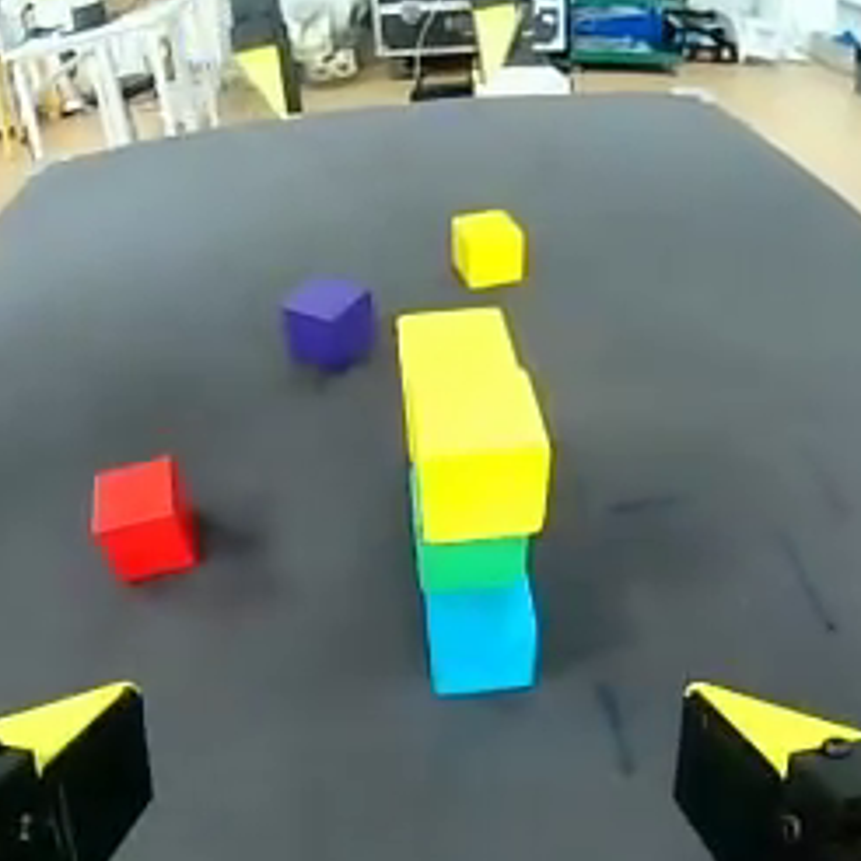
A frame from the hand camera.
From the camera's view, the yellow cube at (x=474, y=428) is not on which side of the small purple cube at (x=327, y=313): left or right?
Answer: left
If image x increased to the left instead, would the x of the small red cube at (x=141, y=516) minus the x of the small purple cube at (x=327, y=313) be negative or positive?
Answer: positive
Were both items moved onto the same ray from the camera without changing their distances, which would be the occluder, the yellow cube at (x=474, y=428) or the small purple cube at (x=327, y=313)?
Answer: the yellow cube
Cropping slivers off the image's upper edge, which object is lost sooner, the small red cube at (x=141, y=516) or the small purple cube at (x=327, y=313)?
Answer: the small purple cube
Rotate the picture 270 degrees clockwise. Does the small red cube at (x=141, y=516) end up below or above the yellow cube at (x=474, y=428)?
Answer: below
